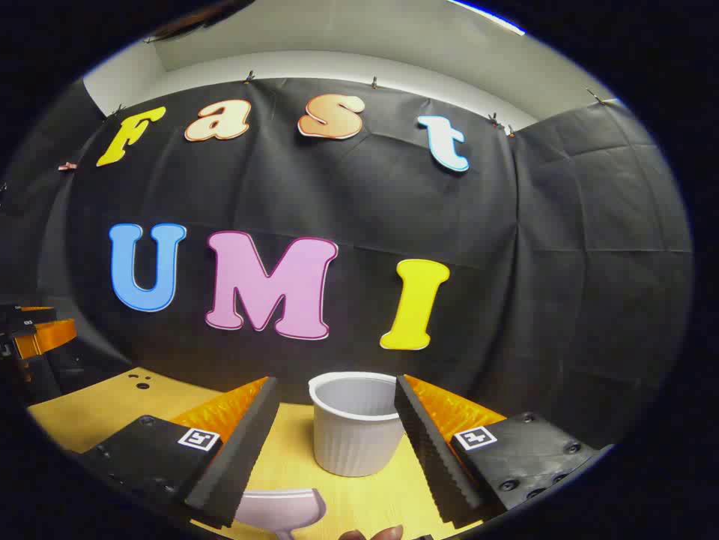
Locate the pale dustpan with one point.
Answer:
(279, 508)

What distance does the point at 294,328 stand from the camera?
0.683 meters

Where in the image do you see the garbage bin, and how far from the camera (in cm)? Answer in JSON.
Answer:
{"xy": [356, 421], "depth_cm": 32.6}

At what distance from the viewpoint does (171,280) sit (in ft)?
1.939

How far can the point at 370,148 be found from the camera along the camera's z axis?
2.436 feet

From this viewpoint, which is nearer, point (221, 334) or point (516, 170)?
point (221, 334)

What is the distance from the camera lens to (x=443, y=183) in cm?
78.9

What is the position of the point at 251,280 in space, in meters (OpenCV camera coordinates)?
(-0.320, 0.036, 0.659)

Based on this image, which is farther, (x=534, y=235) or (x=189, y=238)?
(x=534, y=235)

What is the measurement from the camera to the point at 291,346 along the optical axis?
26.96 inches

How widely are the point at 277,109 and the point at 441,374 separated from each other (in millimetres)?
1306

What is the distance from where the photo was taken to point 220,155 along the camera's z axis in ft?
2.076

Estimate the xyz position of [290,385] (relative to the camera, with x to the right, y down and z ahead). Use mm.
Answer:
(-219, 433, 685)

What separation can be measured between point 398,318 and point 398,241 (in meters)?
0.270

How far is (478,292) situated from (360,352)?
48.3 cm

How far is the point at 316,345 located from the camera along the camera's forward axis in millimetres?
698

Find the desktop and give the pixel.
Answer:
(103, 409)

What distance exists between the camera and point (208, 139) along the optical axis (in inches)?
24.45

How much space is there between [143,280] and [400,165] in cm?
100.3
